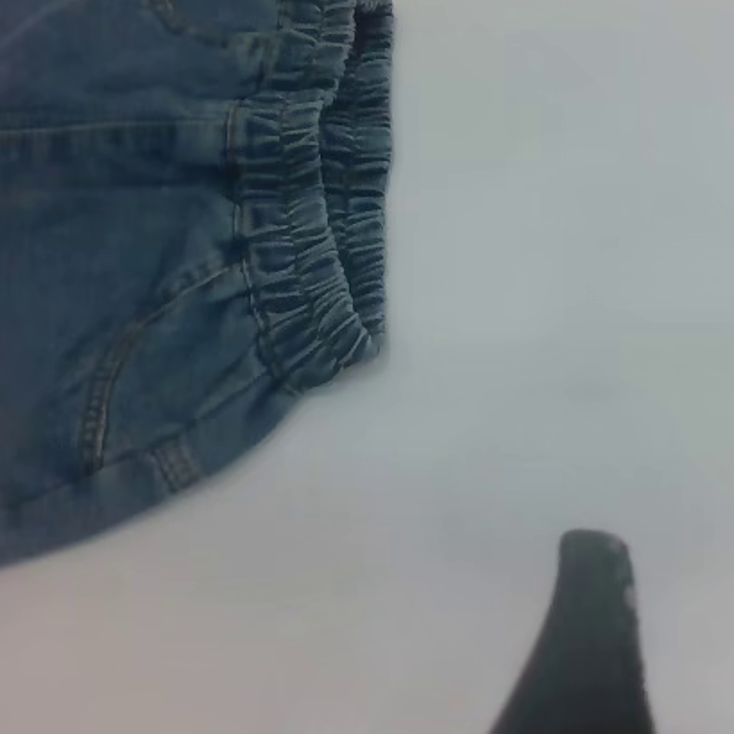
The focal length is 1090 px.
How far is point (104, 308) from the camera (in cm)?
47.9
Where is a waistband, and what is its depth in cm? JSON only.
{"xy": [308, 144], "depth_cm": 51.9}
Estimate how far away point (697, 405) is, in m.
0.464
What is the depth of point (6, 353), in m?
0.472
